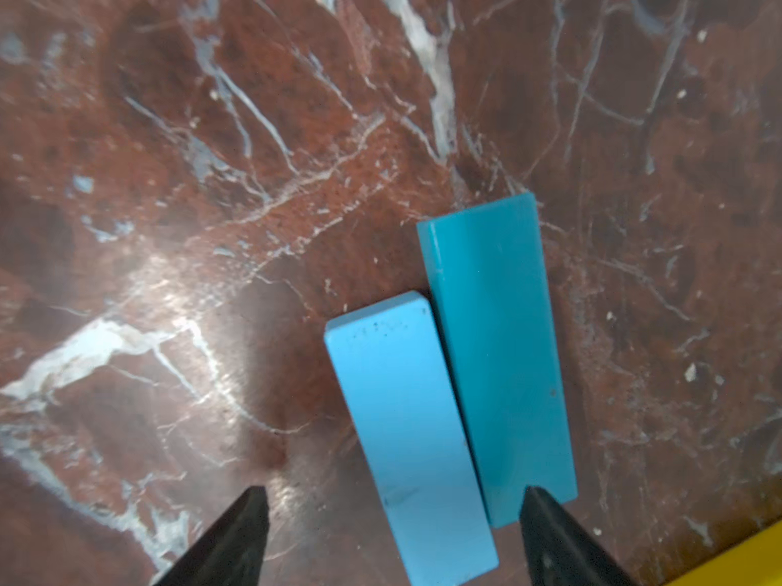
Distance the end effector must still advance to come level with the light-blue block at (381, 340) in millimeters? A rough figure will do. Roughly 14 millimeters.
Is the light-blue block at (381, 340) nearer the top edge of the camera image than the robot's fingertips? Yes.
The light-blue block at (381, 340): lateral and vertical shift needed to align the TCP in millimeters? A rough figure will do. Move the gripper 4 millimeters left and 40 millimeters up.
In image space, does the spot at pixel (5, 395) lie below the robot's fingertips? No.
